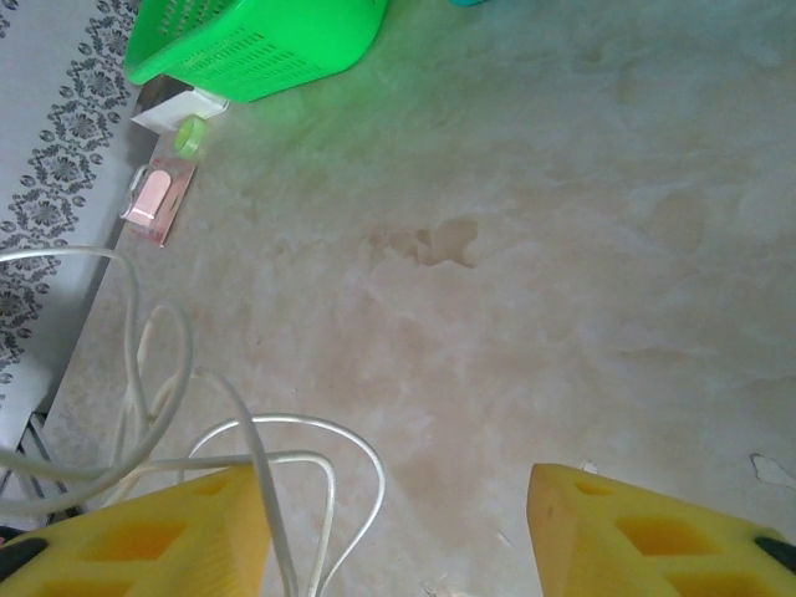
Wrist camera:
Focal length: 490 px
* **lateral correction for the green basket at 241,50:** left
* **jaw tips to the green basket at 241,50 forward along the gripper's axis:** 12.2 inches
